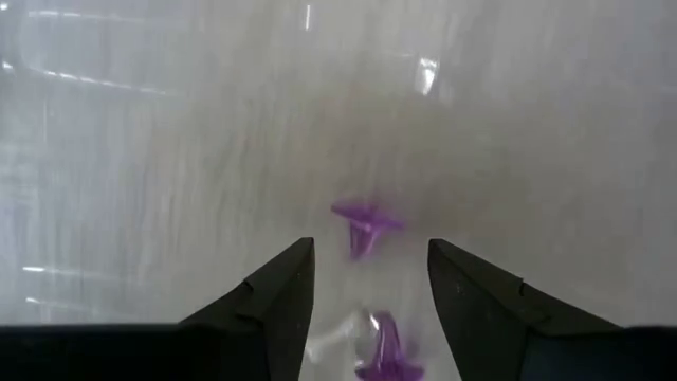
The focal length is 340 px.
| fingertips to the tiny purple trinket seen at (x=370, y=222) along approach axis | 1.0 centimeters |
